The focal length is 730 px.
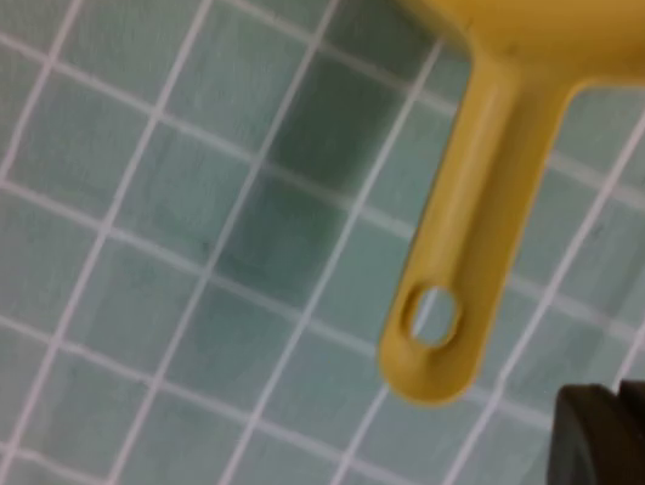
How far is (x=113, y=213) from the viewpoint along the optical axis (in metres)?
0.314

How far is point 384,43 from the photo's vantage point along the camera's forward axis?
0.296 metres

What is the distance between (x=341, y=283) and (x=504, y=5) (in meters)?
0.129

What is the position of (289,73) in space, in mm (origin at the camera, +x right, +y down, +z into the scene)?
(-13, -69, 303)

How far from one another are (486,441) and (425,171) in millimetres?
124

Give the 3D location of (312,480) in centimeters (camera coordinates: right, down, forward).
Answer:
(-0.4, 10.9, 33.5)

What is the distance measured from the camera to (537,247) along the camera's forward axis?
1.009 feet

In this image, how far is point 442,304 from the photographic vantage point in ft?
1.039

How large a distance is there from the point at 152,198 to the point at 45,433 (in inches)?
4.69

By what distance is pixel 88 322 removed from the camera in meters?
0.323

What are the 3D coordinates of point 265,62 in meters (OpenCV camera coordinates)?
(-0.023, -0.074, 0.303)

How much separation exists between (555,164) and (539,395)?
101 mm

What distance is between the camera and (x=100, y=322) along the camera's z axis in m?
0.322

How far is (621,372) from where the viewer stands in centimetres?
31.6

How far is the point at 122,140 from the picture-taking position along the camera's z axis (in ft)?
1.012

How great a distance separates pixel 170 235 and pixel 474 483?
17.5cm

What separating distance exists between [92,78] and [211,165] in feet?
0.195

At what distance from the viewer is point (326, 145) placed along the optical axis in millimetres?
304
